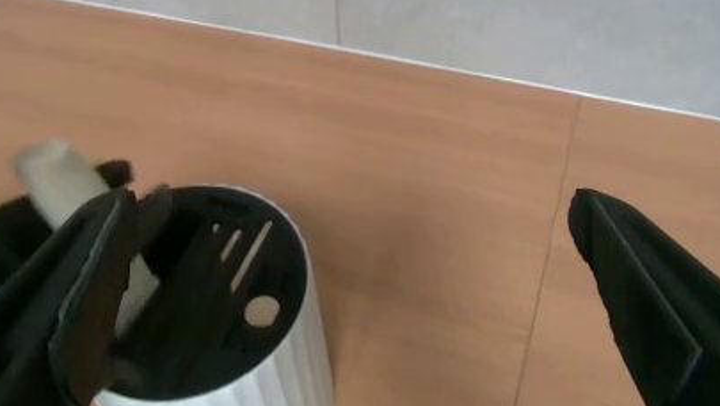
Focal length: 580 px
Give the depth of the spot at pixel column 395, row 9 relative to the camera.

approximately 72.9cm

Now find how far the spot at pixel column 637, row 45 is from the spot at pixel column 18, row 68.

approximately 84.0cm

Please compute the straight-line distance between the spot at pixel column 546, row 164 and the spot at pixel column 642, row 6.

approximately 18.8cm

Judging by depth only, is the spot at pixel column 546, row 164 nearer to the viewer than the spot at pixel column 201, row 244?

nope

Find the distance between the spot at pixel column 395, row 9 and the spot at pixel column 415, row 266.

approximately 33.4cm

